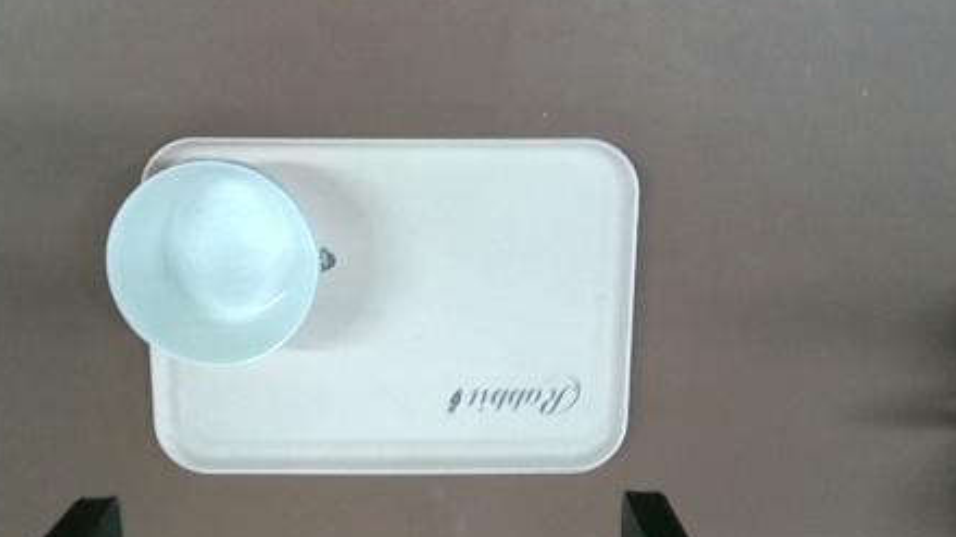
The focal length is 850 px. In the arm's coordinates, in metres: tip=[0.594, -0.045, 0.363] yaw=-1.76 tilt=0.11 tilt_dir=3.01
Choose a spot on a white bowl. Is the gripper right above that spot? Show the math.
White bowl: pixel (216, 261)
Going straight down, the gripper lands at: (408, 179)
Error right in the picture: about -0.116 m
Error up in the picture: about -0.046 m
Picture right, in the arm's axes = (cos(yaw), sin(yaw)) = (cos(-1.76), sin(-1.76)) = (-0.188, -0.982)
Picture up, in the arm's axes = (-sin(yaw), cos(yaw)) = (0.982, -0.188)
Move = error right * picture right + error up * picture up = -0.116 * (-0.188, -0.982) + (-0.046) * (0.982, -0.188) = (-0.023, 0.123) m
Goal = tip + move = (0.594, -0.045) + (-0.023, 0.123) = (0.571, 0.078) m
Distance to move = sqrt((-0.023)^2 + 0.123^2) = 0.125 m
Lined up (within 0.02 m)? 0.125 >= 0.02, so no
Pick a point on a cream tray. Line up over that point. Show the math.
Cream tray: pixel (444, 311)
Going straight down, the gripper lands at: (408, 179)
Error right in the picture: about 0.022 m
Error up in the picture: about -0.086 m
Picture right, in the arm's axes = (cos(yaw), sin(yaw)) = (cos(-1.76), sin(-1.76)) = (-0.188, -0.982)
Picture up, in the arm's axes = (-sin(yaw), cos(yaw)) = (0.982, -0.188)
Move = error right * picture right + error up * picture up = 0.022 * (-0.188, -0.982) + (-0.086) * (0.982, -0.188) = (-0.089, -0.005) m
Goal = tip + move = (0.594, -0.045) + (-0.089, -0.005) = (0.505, -0.050) m
Distance to move = sqrt((-0.089)^2 + (-0.005)^2) = 0.089 m
Lined up before moving (within 0.02 m)? 0.089 >= 0.02, so no
